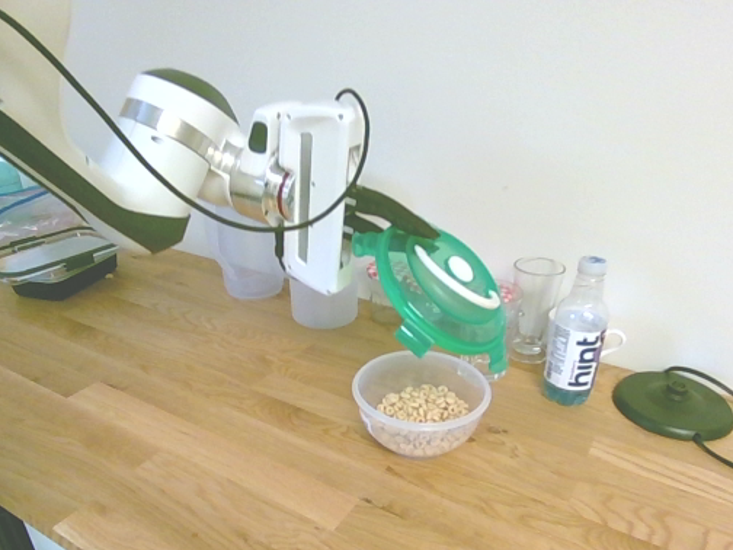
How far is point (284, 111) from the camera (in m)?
0.542
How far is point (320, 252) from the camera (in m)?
0.615
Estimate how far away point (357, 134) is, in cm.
55.1
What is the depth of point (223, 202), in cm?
63.7
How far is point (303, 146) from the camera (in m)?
0.561
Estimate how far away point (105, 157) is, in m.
0.536
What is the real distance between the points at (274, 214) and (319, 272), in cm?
7.9
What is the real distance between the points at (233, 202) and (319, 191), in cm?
10.3
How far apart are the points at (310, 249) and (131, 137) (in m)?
0.202
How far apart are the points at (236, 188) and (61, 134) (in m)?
0.202
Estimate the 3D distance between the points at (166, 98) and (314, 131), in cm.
13.8
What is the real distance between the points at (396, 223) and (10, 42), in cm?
32.9
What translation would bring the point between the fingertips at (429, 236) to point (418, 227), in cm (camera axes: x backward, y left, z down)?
1.1, 1.2, -0.6
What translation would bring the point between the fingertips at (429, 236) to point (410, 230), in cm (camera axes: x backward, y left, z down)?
0.5, 1.9, -0.5
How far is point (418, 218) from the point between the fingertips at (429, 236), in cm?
2.1
